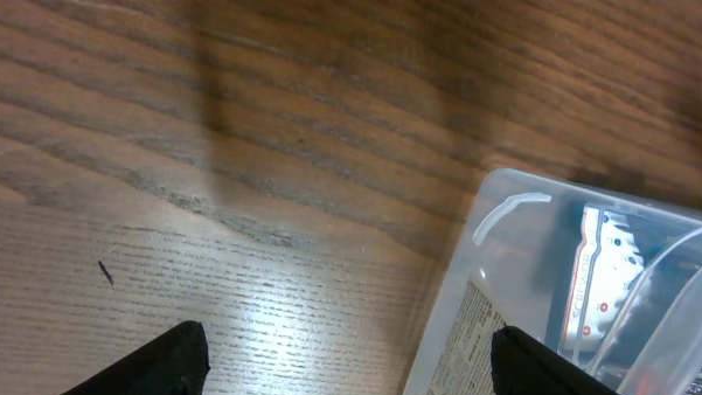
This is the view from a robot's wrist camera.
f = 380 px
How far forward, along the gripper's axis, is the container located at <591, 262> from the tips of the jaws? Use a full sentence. The approach depth from the fingertips to the container located at <591, 262> is about 0.082 m.
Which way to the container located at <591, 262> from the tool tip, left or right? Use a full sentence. Horizontally, the container located at <591, 262> is offset from the gripper to the right.
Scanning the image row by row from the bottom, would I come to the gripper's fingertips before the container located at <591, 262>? Yes.
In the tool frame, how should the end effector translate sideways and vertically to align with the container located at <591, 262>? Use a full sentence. In the gripper frame, pointing the fingers straight at the container located at <591, 262> calls for a shift of 0.117 m to the right and 0.030 m down.
